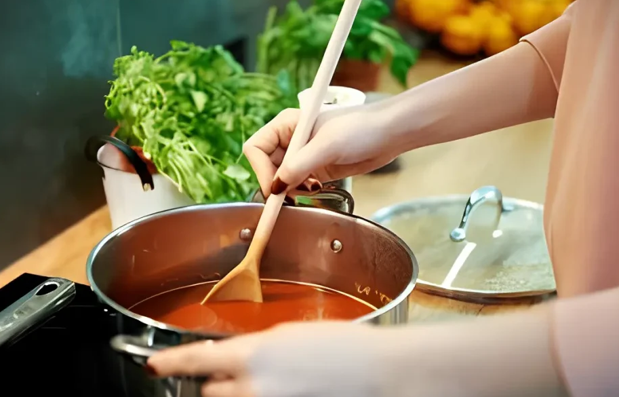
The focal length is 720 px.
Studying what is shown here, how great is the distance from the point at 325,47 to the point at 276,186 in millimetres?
591

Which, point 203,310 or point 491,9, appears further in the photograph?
point 491,9

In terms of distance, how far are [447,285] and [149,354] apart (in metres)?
0.48

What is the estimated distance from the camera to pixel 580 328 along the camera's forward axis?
16.1 inches

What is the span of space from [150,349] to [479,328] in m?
0.23

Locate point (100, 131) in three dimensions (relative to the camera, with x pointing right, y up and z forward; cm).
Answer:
(-32, 10, 112)

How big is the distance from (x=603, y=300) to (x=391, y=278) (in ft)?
1.13

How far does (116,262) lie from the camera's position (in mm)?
724

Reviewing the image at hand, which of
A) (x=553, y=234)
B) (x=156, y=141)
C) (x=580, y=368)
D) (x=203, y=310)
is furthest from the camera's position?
(x=156, y=141)

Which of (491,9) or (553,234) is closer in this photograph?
(553,234)

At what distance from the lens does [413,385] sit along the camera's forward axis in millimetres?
420

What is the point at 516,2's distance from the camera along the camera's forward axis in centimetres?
146

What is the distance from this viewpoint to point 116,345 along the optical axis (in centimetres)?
54

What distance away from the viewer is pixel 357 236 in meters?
0.78

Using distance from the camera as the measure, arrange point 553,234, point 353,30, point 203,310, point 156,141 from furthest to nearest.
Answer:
point 353,30 → point 156,141 → point 203,310 → point 553,234

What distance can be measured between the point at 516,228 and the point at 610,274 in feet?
1.61

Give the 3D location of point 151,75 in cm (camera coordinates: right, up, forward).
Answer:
(-22, 17, 101)

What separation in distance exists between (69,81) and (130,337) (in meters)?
0.61

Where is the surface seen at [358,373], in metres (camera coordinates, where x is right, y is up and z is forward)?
(0.03, -0.10, 0.42)

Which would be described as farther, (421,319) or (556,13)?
(556,13)

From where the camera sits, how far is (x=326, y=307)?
0.79 meters

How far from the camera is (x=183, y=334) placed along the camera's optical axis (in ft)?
1.65

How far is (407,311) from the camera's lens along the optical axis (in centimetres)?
60
